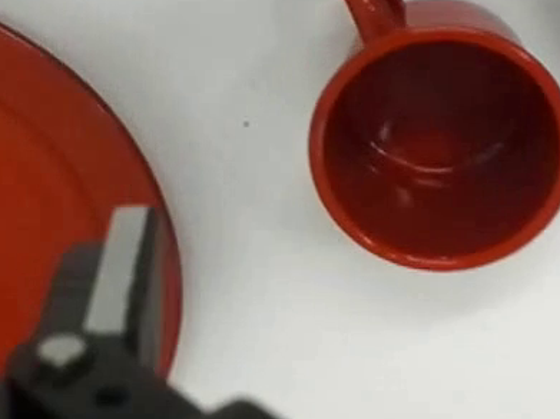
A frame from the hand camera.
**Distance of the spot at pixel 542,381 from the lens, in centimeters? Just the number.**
49.2

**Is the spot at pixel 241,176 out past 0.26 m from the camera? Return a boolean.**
True

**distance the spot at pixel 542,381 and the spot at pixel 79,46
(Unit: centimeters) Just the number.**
26.0

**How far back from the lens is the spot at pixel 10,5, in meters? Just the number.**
0.461

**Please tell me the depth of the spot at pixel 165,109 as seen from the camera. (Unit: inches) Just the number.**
18.5

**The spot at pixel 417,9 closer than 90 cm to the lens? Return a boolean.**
True

